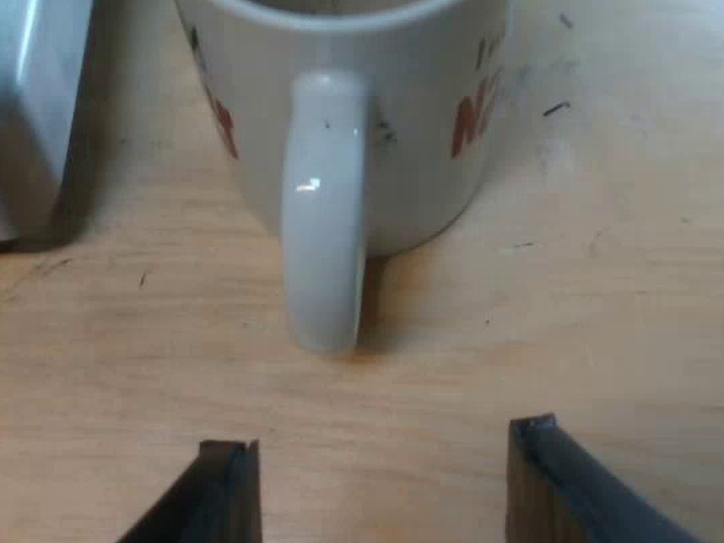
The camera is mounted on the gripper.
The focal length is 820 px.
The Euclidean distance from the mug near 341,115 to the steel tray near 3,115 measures 10.0 centimeters.
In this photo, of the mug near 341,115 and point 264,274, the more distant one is point 264,274.
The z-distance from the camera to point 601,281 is 24.9 centimeters.
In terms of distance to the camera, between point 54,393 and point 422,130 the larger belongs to point 54,393.
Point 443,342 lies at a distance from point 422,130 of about 7.0 centimeters.
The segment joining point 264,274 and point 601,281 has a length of 10.2 centimeters.
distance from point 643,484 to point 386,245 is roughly 9.7 centimeters
